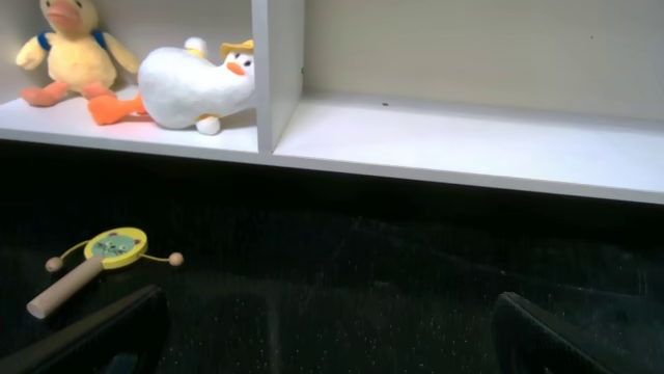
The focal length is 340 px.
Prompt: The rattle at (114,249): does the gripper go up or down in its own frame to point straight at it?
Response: down

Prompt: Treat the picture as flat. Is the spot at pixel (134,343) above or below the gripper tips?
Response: below

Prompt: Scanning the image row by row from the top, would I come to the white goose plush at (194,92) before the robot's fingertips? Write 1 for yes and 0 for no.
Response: 1

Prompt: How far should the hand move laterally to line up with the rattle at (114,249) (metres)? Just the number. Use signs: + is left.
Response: 0.197

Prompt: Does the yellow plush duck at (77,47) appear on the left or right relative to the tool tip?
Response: left

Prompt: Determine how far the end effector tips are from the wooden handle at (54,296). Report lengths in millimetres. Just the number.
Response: 265

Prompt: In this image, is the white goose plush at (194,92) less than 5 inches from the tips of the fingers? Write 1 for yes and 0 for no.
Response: 0

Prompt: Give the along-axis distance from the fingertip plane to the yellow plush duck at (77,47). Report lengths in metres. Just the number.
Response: 0.328

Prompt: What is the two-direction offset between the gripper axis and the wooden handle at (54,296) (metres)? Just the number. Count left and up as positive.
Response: [0.211, -0.118]

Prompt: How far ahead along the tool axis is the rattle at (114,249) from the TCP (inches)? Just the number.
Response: 6.5

